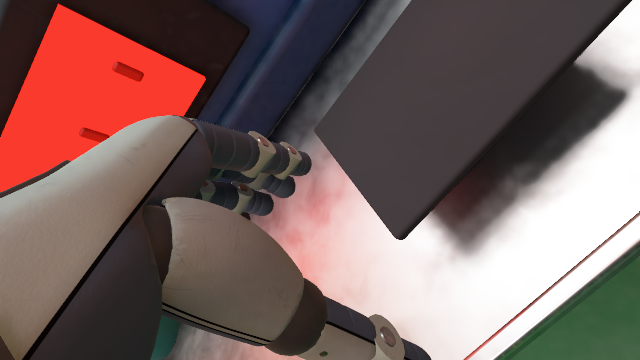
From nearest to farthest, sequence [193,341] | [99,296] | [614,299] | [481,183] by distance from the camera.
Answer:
1. [99,296]
2. [481,183]
3. [193,341]
4. [614,299]

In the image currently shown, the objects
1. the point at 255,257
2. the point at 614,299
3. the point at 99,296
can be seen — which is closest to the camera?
the point at 99,296

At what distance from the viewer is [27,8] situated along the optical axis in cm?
46.7

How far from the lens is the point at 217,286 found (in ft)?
0.26

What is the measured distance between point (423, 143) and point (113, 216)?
13.76 inches

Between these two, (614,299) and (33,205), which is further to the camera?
(614,299)

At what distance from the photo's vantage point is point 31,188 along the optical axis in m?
0.07

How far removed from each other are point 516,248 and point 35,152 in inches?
25.14

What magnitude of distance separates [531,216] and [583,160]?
0.228ft

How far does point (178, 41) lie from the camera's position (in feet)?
1.85

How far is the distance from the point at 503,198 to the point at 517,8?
0.18m

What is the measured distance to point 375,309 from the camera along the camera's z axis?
485mm

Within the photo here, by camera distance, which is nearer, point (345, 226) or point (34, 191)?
point (34, 191)

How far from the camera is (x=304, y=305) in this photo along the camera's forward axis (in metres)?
0.09

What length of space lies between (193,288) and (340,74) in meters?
0.61

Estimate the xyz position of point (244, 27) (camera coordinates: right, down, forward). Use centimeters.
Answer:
(-11.4, -23.0, 59.3)

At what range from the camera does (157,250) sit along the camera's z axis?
74mm

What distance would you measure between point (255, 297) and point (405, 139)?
13.52 inches

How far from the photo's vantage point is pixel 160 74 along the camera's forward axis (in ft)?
1.87

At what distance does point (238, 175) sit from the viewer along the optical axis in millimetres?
172

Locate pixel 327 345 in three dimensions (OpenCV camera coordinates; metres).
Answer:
(0.002, 0.041, 0.096)

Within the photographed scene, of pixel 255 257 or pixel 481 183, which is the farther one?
pixel 481 183

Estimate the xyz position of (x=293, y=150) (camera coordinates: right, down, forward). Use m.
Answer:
(-0.012, -0.013, 0.173)
